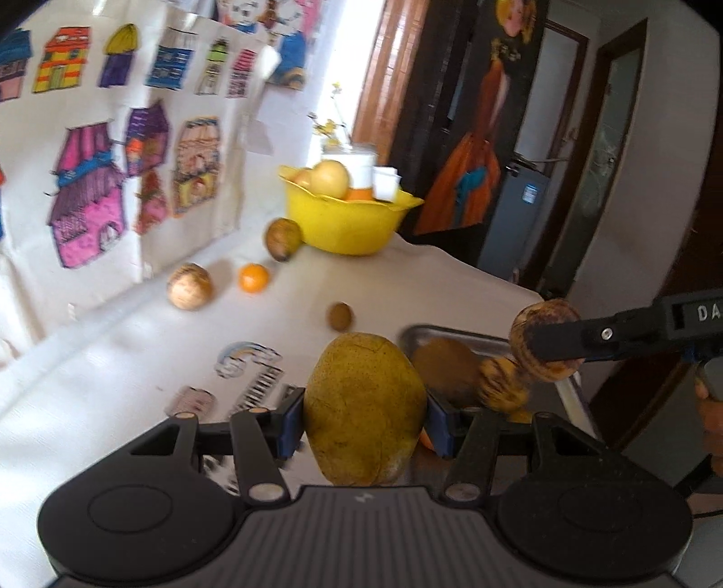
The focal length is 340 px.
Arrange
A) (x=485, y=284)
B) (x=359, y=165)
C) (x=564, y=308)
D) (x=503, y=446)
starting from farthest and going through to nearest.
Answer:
(x=485, y=284)
(x=359, y=165)
(x=564, y=308)
(x=503, y=446)

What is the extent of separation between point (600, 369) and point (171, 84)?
140.5 centimetres

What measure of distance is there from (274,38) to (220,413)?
430 millimetres

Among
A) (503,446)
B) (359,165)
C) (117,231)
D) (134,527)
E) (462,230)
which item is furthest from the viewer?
(462,230)

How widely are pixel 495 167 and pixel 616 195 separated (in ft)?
2.158

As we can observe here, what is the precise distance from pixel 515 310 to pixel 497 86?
85.3cm

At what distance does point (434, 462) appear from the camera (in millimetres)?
228

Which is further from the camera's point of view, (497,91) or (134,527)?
(497,91)

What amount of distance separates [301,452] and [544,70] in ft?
8.585

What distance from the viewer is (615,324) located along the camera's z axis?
126 millimetres

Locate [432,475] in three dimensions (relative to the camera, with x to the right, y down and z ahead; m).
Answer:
(0.049, 0.115, 0.217)

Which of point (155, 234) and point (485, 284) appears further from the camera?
point (485, 284)

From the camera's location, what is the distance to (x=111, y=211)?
0.209 m

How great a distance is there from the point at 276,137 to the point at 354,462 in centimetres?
46.4

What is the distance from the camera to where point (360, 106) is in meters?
0.505

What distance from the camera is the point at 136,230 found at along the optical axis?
244 mm

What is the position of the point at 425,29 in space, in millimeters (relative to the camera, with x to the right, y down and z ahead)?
(111, -518, 439)

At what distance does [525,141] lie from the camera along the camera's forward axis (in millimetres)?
1919

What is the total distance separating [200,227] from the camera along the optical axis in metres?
0.344

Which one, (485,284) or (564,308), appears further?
(485,284)

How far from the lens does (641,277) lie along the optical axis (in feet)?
2.940

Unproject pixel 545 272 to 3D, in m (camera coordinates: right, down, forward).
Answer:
(1.326, -0.304, 2.198)

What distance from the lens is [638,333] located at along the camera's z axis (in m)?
0.113
